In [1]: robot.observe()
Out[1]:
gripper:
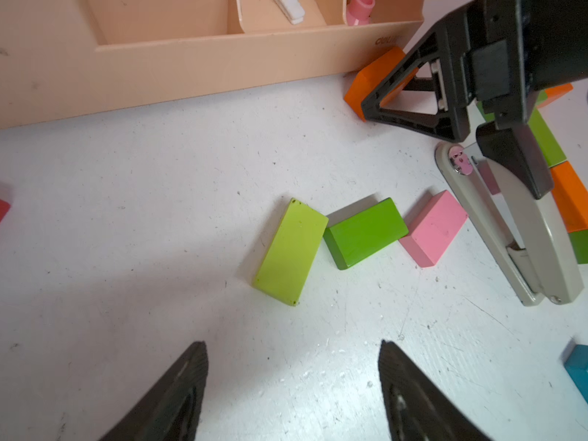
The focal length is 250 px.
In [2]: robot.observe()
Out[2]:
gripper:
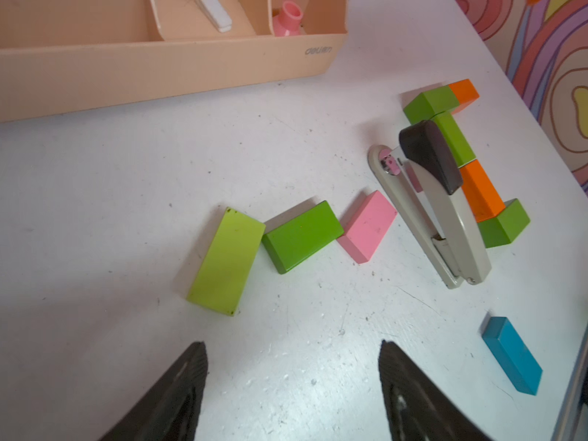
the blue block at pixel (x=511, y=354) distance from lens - 9 in.
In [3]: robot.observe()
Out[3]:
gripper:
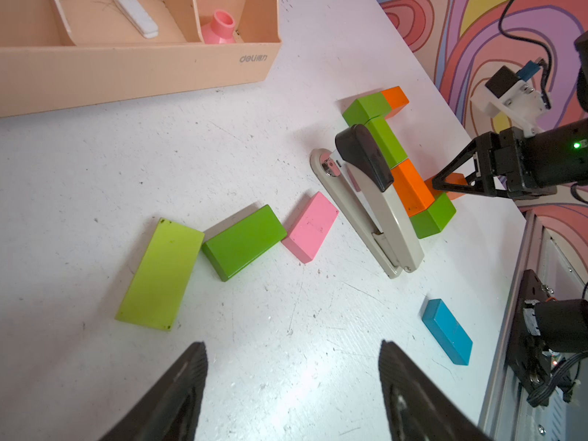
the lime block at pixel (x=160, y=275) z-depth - 6 in.
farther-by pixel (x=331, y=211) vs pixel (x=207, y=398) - 3 in.
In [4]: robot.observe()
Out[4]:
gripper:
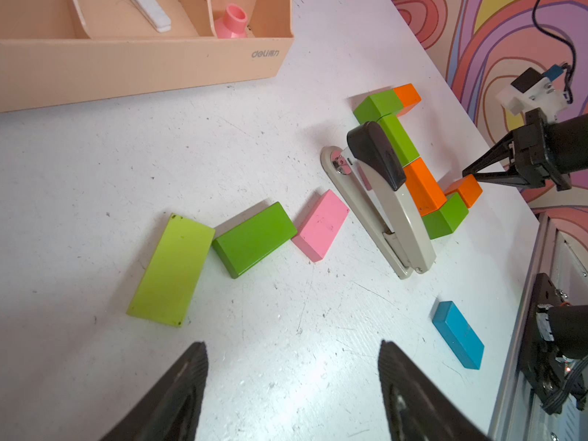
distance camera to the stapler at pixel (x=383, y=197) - 9 in.
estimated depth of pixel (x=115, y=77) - 6 in.
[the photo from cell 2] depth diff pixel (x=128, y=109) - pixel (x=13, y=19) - 2 in.
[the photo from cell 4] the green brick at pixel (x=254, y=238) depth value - 7 in.
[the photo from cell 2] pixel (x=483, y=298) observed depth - 10 in.
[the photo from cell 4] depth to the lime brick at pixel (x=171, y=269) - 6 in.
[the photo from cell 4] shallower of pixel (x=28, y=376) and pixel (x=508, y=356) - Pixel (x=28, y=376).
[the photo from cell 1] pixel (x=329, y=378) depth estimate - 6 in.
